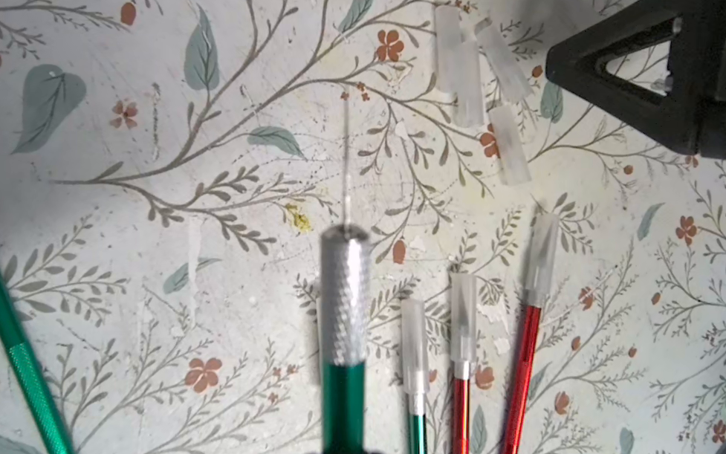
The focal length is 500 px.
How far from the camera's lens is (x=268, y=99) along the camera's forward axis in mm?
213

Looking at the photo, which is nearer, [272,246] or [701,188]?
[272,246]

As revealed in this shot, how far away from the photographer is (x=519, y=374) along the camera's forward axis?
272 mm

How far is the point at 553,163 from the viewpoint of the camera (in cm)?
28.8

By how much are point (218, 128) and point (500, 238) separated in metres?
0.16

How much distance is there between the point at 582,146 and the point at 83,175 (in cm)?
26.2

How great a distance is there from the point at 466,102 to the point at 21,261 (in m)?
0.20

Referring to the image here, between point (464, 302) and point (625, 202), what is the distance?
0.14 metres

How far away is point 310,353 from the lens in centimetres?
22.5

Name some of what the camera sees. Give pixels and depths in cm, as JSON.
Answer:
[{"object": "green knife", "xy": [345, 306], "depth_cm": 7.9}]

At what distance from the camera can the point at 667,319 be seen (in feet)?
1.09

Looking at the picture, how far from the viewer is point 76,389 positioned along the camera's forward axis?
0.18 m

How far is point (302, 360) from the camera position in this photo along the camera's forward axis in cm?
22.3

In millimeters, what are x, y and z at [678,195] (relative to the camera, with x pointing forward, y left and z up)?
(336, -205, 21)

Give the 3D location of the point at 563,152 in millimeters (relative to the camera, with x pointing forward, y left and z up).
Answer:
(291, -114, 41)

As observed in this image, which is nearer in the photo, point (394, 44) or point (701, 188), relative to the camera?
point (394, 44)

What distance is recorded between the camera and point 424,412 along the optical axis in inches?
9.60

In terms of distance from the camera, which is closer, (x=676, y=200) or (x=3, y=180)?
(x=3, y=180)
